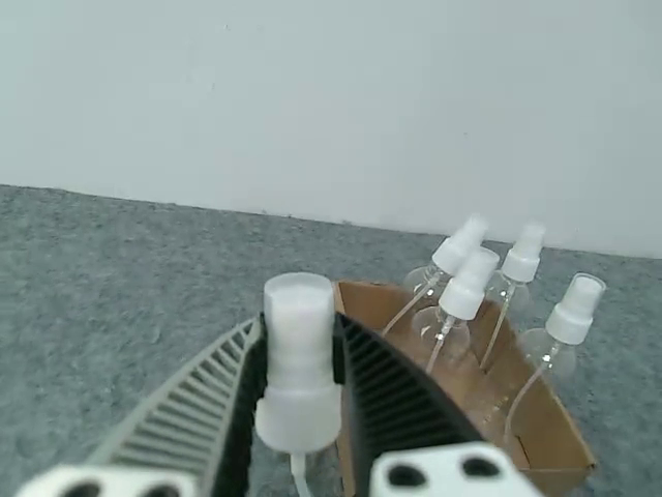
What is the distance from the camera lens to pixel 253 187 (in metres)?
0.51

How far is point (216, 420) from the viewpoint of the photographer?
8.7cm

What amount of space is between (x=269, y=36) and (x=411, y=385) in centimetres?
40.1

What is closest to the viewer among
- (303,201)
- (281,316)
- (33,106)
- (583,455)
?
(281,316)

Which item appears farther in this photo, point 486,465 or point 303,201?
point 303,201

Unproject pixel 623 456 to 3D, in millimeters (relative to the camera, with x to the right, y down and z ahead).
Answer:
(242, 169, 385)

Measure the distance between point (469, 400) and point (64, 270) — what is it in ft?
1.15

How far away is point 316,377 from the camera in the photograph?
133 millimetres

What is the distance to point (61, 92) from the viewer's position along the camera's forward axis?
41.5 cm

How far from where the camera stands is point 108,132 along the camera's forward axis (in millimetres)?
444

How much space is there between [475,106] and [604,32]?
150mm

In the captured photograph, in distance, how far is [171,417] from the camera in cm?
8.7

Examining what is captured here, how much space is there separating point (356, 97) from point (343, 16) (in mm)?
77

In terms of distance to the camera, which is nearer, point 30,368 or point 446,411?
point 446,411

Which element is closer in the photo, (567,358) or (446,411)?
(446,411)

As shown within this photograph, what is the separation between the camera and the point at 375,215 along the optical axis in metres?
0.57

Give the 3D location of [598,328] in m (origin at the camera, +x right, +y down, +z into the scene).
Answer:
(0.303, 0.088, 0.530)

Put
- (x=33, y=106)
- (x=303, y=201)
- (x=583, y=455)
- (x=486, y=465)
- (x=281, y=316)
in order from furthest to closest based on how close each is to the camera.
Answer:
(x=303, y=201), (x=33, y=106), (x=583, y=455), (x=281, y=316), (x=486, y=465)

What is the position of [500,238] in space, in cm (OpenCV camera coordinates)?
(23.2, -1.7, 64.0)

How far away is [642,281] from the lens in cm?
65.2

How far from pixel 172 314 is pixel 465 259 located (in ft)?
0.77

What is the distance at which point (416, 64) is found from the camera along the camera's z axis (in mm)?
469

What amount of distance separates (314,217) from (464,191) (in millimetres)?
190
